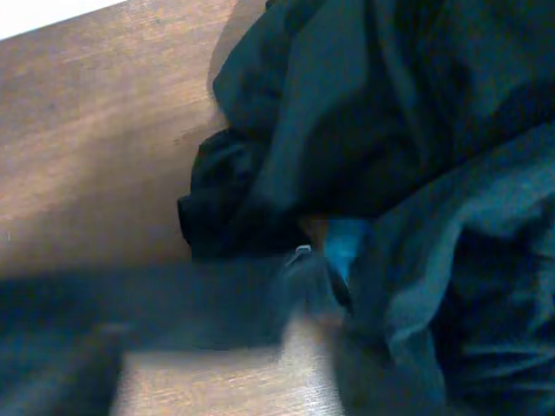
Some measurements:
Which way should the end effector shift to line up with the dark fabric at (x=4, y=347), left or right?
left

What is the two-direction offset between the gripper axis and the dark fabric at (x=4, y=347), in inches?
7.0 in left, 6.2 in down

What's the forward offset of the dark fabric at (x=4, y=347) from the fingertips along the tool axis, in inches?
6.0 in

